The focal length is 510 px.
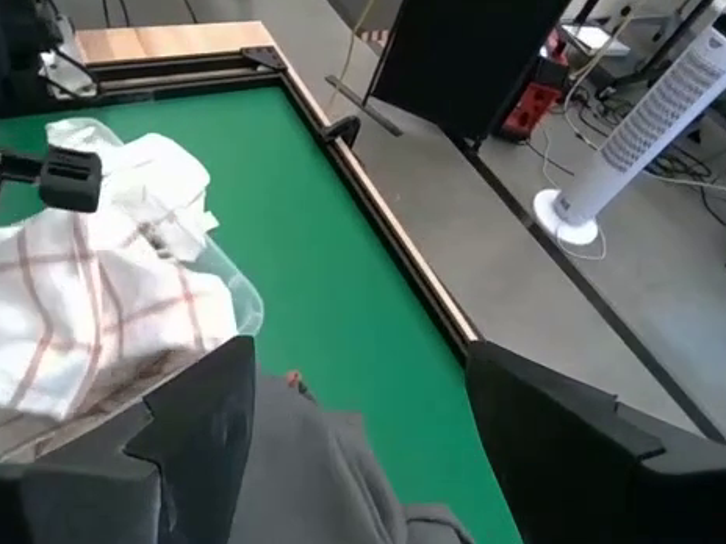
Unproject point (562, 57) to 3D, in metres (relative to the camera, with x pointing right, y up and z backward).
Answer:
(0.839, 0.913, -2.221)

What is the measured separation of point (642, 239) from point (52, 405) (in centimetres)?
244.9

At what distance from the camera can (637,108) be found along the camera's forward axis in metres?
1.85

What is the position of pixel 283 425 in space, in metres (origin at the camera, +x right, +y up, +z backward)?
(-0.055, -0.106, -0.345)

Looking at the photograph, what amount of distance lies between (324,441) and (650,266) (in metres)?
2.24

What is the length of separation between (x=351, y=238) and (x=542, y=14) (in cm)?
156.9

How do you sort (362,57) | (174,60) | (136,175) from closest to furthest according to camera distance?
(136,175) → (174,60) → (362,57)

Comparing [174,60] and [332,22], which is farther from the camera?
[332,22]

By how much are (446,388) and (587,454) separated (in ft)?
1.75

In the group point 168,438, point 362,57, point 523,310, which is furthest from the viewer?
point 362,57

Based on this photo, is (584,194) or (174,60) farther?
(584,194)

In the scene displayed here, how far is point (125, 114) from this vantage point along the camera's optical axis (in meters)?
0.68

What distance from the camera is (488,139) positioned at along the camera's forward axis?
240.3 centimetres

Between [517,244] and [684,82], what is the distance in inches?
29.19

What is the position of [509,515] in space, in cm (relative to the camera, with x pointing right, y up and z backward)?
(14.7, -24.7, -52.8)

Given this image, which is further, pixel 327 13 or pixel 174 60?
pixel 327 13

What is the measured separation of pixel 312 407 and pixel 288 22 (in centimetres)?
257.9

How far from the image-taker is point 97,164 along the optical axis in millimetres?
298

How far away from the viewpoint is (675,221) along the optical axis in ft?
8.06

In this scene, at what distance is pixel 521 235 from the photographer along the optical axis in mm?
2097

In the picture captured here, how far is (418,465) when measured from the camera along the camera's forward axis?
0.53 metres

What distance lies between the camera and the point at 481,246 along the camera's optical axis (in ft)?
6.54

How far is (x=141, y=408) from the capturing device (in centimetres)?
7.0
